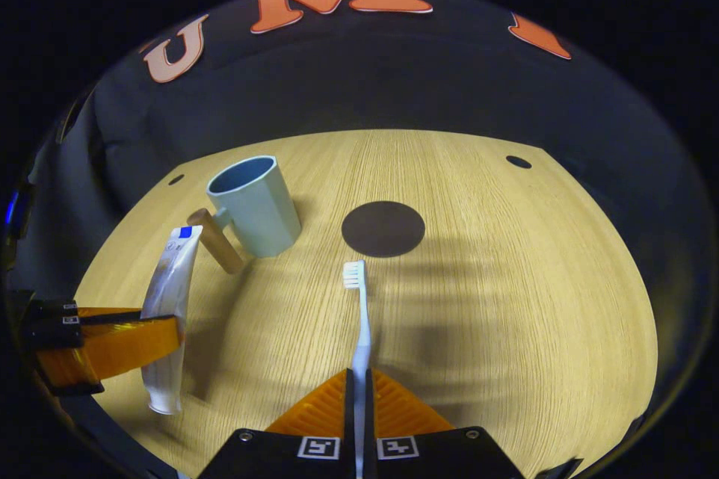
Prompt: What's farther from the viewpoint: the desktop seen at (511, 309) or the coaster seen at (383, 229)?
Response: The coaster.

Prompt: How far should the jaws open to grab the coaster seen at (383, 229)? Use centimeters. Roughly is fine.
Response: 9 centimeters.

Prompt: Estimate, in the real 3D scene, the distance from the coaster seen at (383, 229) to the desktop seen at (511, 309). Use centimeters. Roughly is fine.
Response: 15 centimeters.

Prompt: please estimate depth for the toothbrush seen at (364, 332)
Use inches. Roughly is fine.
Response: 6 inches.

